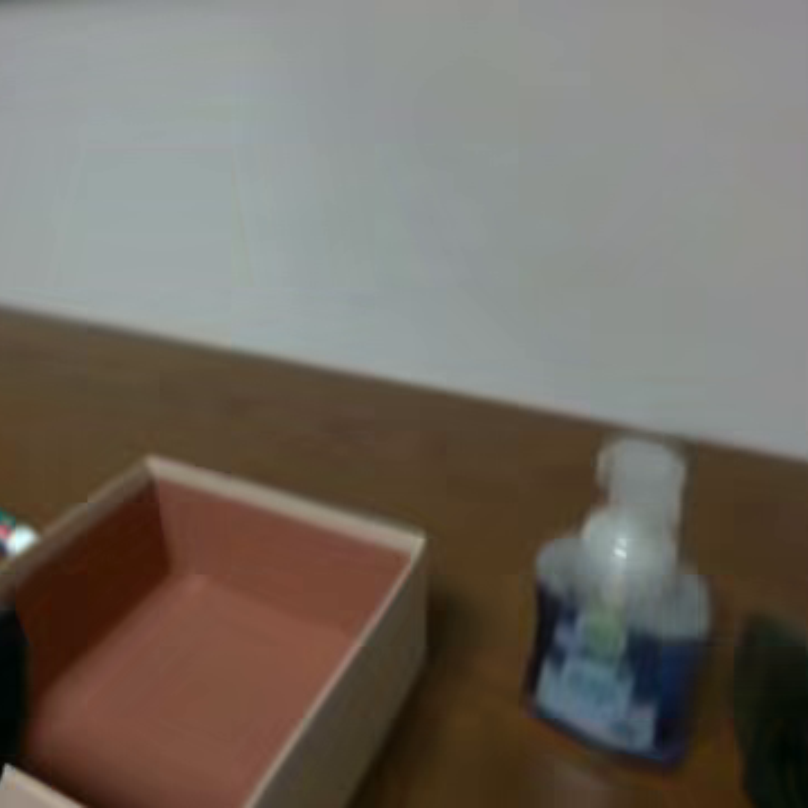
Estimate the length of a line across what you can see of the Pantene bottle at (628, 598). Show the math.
Real size ≈ 7.4 cm
Edges: (539, 590), (709, 606)
Size in the image = sqrt((709 - 539)^2 + (606 - 590)^2) = 171 px
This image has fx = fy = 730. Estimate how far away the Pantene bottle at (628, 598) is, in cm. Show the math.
Depth = focal length * real size / size in the image = 730 * 7.4 / 171 = 31.6 cm
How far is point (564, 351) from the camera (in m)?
0.633
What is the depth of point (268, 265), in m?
0.744
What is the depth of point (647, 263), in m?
0.566
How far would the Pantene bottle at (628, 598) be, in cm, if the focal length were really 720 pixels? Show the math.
Depth = focal length * real size / size in the image = 720 * 7.4 / 171 = 31.2 cm
